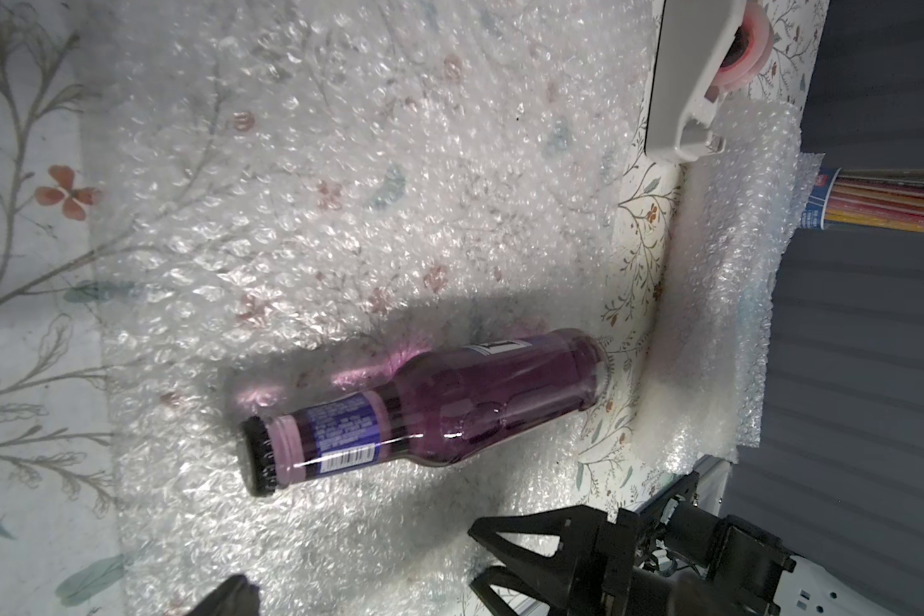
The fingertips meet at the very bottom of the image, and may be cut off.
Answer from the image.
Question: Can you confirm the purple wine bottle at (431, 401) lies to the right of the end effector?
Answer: nope

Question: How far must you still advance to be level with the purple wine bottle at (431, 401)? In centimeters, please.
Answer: 9.7

